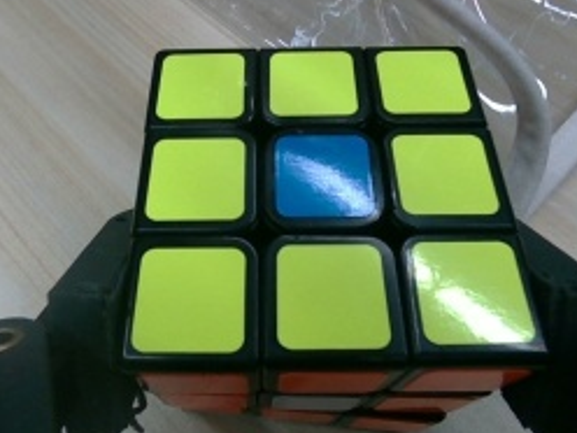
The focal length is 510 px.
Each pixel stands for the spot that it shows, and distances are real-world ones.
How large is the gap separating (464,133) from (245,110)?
31 millimetres

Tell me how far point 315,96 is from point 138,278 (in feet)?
0.118

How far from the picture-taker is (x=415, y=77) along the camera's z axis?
3.00 inches

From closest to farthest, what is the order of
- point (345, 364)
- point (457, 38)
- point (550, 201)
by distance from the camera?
1. point (345, 364)
2. point (550, 201)
3. point (457, 38)

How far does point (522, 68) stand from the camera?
16.7cm

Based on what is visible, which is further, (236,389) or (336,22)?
(336,22)

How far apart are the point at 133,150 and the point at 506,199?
11.0cm

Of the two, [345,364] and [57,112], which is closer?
[345,364]

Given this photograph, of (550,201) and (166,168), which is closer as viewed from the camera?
(166,168)

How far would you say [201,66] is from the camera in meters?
0.076

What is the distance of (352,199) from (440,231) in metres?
0.012

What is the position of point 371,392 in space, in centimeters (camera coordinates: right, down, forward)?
(1.1, 2.4, 6.9)

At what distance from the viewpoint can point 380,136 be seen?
0.072 meters

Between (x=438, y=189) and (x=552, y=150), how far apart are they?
0.339 feet

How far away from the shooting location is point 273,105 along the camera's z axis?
0.073 meters

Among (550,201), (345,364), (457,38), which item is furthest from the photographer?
(457,38)

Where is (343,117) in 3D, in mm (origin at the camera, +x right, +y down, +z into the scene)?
(8, -14, 72)

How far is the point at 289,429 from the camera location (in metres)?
0.113

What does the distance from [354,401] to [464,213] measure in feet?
0.105

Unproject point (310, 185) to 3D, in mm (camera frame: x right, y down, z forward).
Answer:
(3, -4, 67)

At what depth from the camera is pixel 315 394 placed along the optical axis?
2.79 inches

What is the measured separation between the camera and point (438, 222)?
6.5 centimetres

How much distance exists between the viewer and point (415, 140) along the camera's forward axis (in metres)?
0.071
